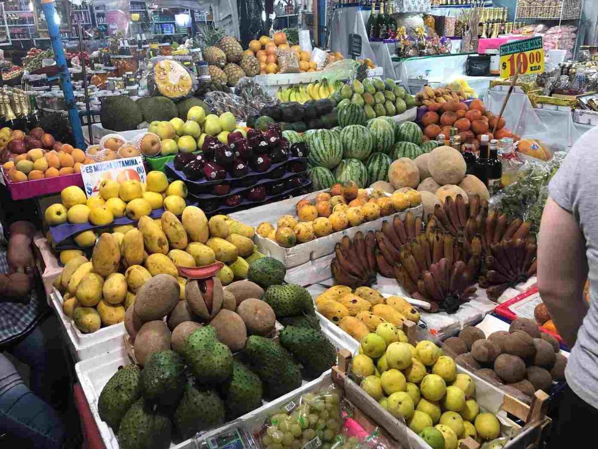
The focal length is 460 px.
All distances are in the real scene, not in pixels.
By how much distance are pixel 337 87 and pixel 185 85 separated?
1.62 m

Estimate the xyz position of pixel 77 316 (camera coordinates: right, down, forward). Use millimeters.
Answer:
(-883, 366, 1850)

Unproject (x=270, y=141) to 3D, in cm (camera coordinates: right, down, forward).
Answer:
(-18, -52, 291)

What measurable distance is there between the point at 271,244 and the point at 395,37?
569cm

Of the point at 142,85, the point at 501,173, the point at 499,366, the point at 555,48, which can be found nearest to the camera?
the point at 499,366

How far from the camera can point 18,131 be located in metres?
3.31

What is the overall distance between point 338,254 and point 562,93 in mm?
3891

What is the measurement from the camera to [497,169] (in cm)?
332

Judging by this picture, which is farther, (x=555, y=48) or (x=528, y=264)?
(x=555, y=48)

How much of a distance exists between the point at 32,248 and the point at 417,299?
2.24 meters

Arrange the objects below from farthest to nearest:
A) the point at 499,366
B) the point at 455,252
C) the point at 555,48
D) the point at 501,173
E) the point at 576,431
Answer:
the point at 555,48 → the point at 501,173 → the point at 455,252 → the point at 499,366 → the point at 576,431

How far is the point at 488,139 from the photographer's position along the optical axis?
131 inches

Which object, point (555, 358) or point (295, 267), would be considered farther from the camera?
point (295, 267)

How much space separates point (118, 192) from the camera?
8.38 feet

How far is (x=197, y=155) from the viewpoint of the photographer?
110 inches

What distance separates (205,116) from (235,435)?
2652 mm

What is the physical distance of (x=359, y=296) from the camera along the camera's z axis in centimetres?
219

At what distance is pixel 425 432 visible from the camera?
1.40 metres

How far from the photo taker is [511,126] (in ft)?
17.6

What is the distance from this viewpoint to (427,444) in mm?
1358

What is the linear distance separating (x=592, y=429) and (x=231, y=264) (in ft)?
5.10

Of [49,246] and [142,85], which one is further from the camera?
[142,85]

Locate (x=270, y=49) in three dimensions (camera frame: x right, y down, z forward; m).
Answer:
(-0.34, -2.05, 5.45)
